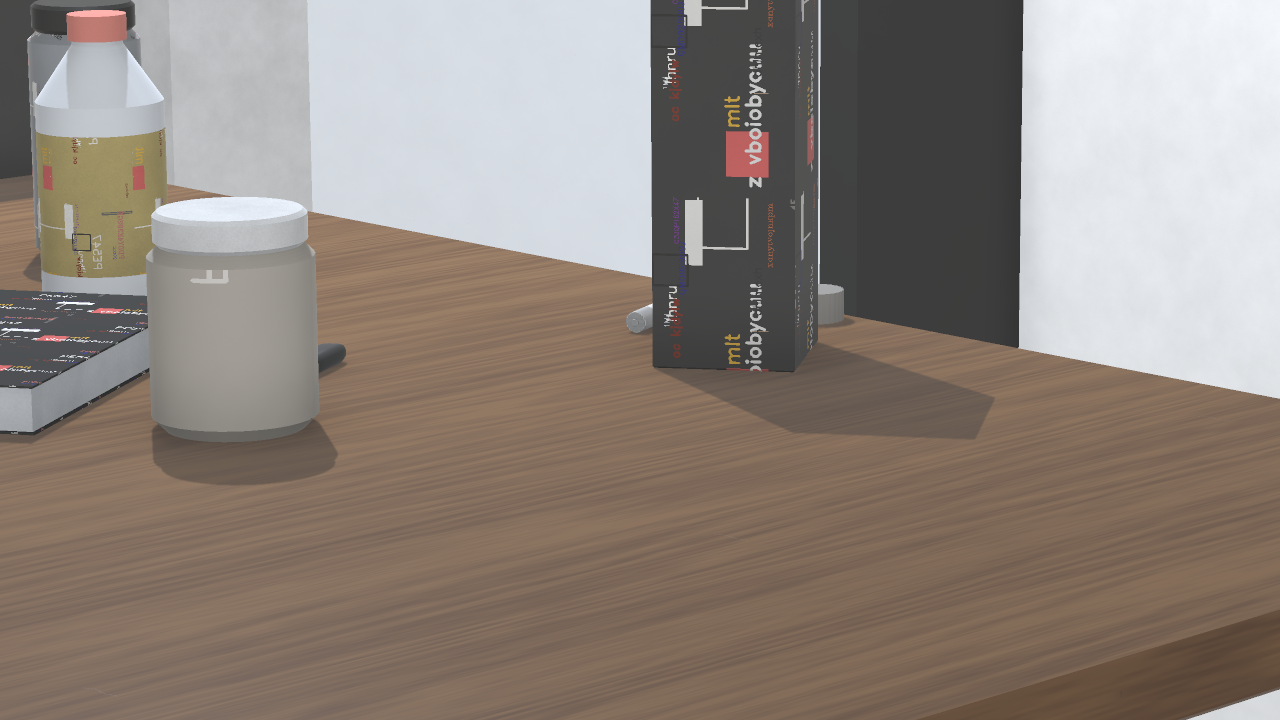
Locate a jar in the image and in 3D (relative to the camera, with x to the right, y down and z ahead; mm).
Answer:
[232,319], at (-173, -17, 1621)

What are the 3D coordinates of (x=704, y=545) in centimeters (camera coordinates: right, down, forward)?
(2.5, 7.1, 146.3)

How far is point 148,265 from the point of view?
164.0 cm

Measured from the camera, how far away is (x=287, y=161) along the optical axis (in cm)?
417.0

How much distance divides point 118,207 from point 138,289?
44mm

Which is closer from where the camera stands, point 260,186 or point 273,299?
point 273,299

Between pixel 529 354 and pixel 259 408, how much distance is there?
21.4 cm

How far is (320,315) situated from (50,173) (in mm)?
157

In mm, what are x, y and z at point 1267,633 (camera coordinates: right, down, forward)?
(224, 97, 1362)

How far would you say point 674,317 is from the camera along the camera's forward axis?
5.821 ft

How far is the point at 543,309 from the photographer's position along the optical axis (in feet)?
6.303

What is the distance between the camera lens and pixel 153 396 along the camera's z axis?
1.651m

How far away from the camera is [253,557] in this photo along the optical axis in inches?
57.08

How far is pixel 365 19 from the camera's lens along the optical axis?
5569 mm

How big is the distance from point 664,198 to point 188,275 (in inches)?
9.89

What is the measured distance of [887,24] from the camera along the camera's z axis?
3.250 m

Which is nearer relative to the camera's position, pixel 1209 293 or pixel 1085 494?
pixel 1085 494

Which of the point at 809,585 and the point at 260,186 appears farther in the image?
the point at 260,186
